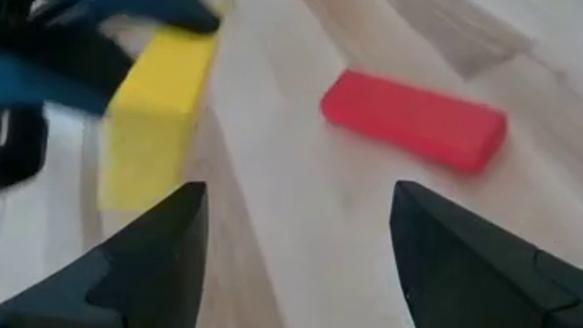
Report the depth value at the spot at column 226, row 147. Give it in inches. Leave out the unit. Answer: 13
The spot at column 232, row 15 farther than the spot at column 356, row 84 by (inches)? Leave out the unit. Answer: 5
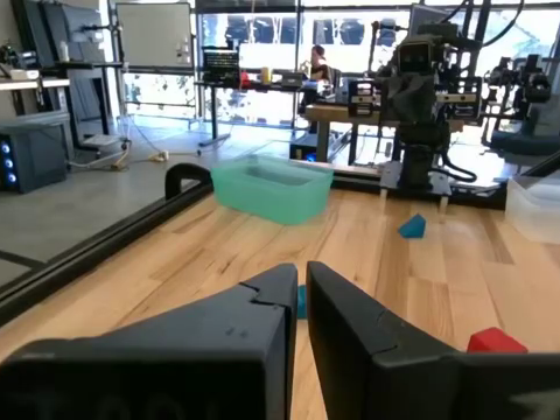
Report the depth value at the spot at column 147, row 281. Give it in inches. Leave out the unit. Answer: 17
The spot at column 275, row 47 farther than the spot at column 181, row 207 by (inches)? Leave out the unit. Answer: 136
